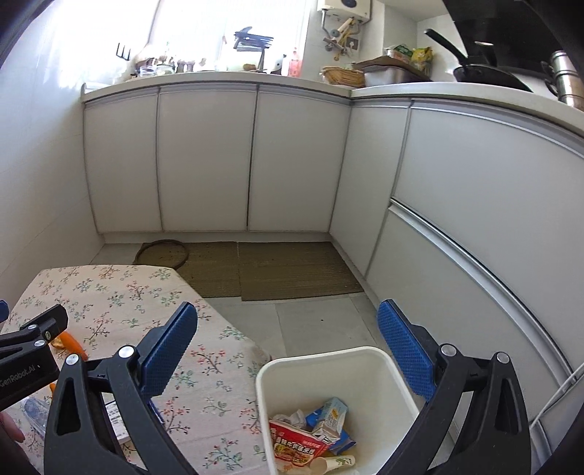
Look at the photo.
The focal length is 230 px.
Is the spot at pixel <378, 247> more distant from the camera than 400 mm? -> Yes
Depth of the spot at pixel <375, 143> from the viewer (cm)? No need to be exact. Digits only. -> 70
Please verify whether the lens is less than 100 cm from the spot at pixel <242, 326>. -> Yes
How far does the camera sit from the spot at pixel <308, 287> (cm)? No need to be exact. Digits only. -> 87
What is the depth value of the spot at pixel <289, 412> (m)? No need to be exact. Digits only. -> 0.39
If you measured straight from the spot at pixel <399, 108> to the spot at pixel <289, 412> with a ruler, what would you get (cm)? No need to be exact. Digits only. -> 87
